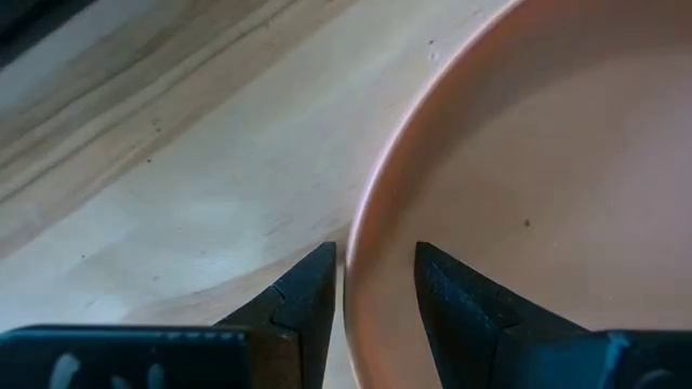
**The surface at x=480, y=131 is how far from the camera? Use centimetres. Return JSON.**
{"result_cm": 10.0}

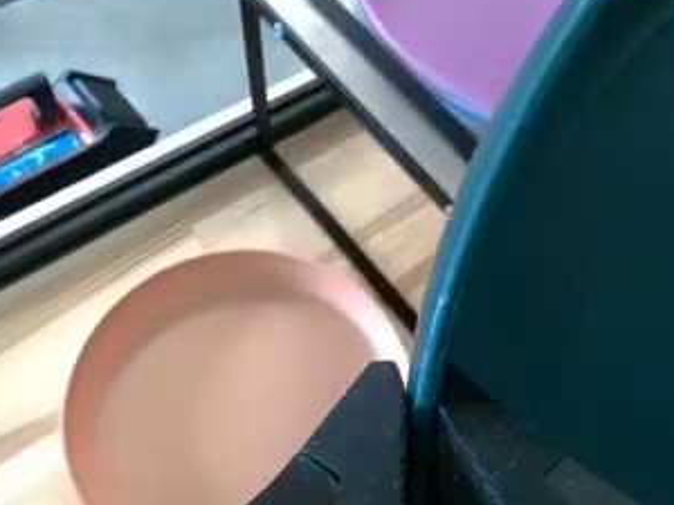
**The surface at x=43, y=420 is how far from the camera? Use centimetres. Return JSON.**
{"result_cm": 39.4}

